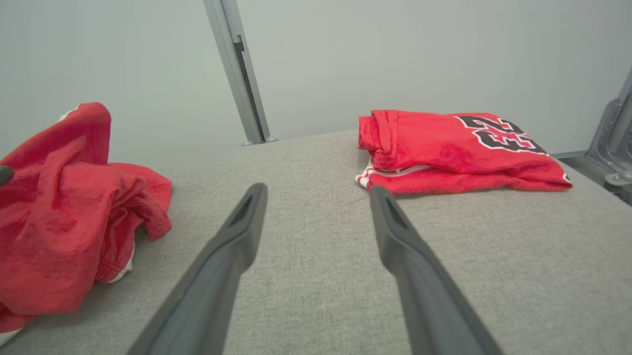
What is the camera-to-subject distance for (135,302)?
203 millimetres

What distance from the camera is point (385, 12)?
570 mm

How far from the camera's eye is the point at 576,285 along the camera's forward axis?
0.550ft

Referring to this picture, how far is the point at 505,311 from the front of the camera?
0.163 meters

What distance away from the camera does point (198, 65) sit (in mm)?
616

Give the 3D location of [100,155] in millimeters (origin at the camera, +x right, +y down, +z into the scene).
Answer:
(-205, -21, 249)

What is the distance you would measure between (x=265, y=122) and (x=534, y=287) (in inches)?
25.44

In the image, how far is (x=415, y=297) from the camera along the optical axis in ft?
0.223

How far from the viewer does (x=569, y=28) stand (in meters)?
0.583

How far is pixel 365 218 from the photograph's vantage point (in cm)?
24.3

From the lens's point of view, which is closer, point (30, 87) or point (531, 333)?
point (531, 333)

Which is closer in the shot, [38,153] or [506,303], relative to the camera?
[506,303]

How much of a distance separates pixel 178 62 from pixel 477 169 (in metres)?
0.651

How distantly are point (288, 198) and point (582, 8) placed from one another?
2.693 feet

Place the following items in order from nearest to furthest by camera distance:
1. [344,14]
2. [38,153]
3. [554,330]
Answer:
1. [554,330]
2. [38,153]
3. [344,14]

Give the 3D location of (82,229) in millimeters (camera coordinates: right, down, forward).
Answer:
(-160, 35, 177)

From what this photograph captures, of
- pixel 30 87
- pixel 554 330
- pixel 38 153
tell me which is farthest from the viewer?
pixel 30 87

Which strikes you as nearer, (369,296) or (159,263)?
(369,296)

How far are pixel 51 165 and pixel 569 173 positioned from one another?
47.3 centimetres

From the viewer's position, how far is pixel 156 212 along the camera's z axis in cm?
24.6

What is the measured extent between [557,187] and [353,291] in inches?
8.93

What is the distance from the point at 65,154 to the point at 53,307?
0.113 meters

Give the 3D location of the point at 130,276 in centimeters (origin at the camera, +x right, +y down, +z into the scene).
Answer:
(-15.9, 8.4, 22.3)
